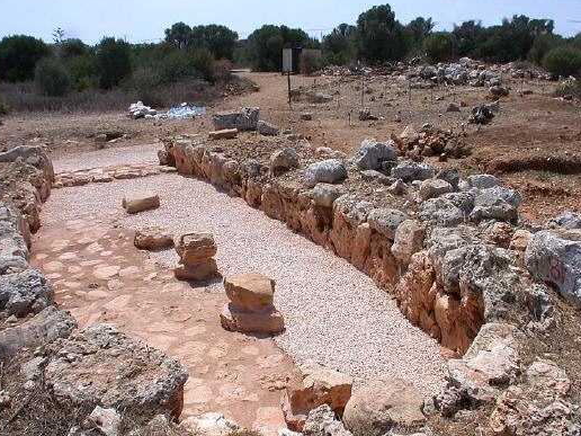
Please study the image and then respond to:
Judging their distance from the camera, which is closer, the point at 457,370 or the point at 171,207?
the point at 457,370

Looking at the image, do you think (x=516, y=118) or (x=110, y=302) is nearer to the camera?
(x=110, y=302)

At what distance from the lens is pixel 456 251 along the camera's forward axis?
4.90 meters

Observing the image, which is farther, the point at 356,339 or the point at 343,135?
the point at 343,135

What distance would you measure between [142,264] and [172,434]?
13.6 ft

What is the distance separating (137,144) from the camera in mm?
14886

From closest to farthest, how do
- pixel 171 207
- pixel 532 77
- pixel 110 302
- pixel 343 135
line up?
pixel 110 302, pixel 171 207, pixel 343 135, pixel 532 77

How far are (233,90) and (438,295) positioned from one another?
70.3 feet

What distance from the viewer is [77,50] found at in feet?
127

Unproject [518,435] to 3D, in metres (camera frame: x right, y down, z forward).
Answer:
(1.13, 1.08, 2.73)

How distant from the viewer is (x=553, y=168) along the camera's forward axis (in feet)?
35.0

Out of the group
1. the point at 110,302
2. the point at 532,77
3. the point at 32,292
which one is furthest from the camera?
the point at 532,77

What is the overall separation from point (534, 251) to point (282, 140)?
25.4 feet

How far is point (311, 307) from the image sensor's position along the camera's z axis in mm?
5784

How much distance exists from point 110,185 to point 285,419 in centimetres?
808

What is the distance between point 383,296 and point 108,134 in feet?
38.0

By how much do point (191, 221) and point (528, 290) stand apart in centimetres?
564

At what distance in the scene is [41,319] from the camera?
4415 millimetres

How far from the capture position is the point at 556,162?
10.7m

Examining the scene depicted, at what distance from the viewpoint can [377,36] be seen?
1452 inches

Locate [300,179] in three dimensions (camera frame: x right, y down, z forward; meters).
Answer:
(0.15, -0.57, 8.55)

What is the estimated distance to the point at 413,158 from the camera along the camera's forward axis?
12.0 m

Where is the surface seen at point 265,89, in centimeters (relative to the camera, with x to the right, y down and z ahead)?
(-117, -600, 2683)
